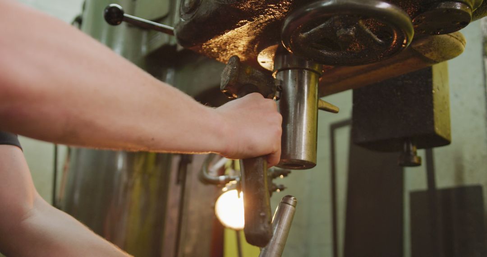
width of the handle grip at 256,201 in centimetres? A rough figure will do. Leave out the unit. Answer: 3
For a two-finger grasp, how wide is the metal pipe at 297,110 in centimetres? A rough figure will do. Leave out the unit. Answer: 6
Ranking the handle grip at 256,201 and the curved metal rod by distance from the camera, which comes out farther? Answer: curved metal rod
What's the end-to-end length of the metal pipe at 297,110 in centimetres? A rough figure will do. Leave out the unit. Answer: 17
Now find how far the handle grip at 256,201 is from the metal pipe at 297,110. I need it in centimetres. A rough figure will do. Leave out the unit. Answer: 17
